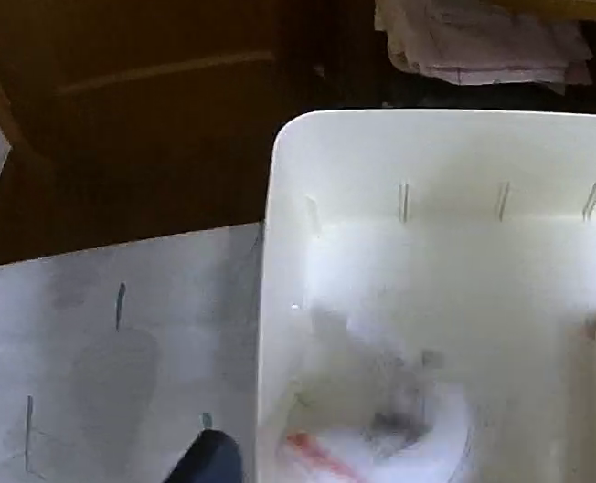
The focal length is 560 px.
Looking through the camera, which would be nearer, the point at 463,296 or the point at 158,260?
the point at 463,296

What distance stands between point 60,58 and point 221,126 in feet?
1.404

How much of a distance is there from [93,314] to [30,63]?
41.29 inches

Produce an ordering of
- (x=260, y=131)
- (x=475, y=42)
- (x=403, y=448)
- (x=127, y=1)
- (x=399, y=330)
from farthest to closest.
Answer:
(x=260, y=131) > (x=127, y=1) > (x=475, y=42) > (x=399, y=330) > (x=403, y=448)

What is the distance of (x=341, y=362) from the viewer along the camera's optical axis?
0.286 metres

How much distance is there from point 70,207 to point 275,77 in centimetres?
56.7

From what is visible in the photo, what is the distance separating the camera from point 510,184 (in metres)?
0.309

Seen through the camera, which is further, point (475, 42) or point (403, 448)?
point (475, 42)

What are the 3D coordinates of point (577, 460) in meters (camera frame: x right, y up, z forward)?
(0.138, -0.112, 0.245)

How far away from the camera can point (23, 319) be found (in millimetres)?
342

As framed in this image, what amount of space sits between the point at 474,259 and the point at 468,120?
89mm

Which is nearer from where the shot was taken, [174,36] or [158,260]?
[158,260]

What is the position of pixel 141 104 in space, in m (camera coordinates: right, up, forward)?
(-0.380, 0.319, 1.269)

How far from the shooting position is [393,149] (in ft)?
0.962

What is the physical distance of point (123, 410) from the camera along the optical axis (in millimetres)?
300

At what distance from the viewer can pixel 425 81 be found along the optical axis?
29.55 inches

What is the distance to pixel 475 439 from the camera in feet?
0.862

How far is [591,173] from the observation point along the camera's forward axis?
0.969ft

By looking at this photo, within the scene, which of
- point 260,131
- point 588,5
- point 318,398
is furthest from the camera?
point 260,131

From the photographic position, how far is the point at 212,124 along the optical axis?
1331 millimetres

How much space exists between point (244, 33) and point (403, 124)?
94.4 cm

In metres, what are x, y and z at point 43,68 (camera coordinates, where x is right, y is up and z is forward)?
(-0.604, 0.393, 1.161)

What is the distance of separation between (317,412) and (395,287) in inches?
3.55
